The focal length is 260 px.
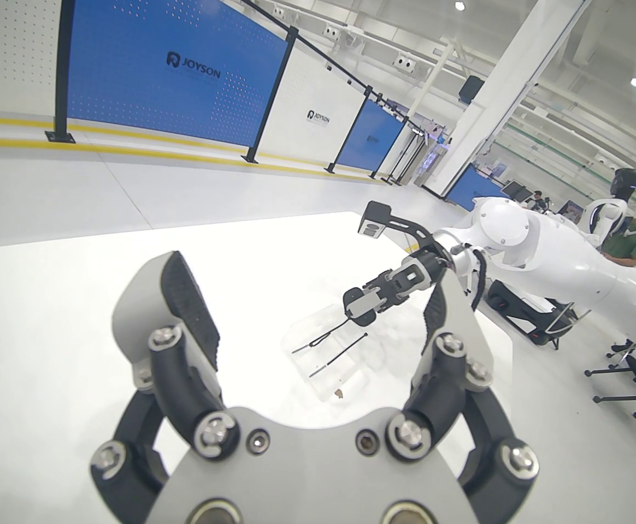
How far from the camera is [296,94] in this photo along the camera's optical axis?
2.369m

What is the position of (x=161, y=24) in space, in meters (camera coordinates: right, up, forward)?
(-0.892, 1.348, 1.358)

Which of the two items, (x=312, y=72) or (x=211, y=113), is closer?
(x=211, y=113)

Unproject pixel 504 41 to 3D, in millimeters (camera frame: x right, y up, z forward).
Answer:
(3063, 3644, 3976)

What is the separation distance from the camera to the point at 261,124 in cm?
230.0

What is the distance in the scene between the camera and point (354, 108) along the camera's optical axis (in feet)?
9.838

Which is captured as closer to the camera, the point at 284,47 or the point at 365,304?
the point at 365,304

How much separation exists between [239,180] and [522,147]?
5.362m

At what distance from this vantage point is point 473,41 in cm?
421.2

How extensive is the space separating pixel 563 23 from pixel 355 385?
5496 millimetres

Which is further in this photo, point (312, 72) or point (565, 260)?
point (312, 72)

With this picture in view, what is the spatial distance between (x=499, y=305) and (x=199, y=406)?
9.751 ft

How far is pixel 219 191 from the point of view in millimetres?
1822

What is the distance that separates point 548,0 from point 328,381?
5677mm

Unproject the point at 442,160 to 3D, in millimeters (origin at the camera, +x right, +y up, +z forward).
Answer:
(2092, 1711, 4360)

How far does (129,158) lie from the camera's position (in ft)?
5.291

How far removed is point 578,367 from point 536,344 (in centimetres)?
49.3

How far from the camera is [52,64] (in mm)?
1144

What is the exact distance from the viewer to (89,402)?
202 mm

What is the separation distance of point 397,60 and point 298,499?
6201 millimetres

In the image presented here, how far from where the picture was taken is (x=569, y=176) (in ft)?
14.610

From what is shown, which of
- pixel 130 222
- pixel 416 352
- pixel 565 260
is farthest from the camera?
pixel 130 222

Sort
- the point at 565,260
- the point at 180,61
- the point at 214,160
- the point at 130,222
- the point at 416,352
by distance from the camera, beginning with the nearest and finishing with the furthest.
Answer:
the point at 565,260 < the point at 416,352 < the point at 130,222 < the point at 180,61 < the point at 214,160
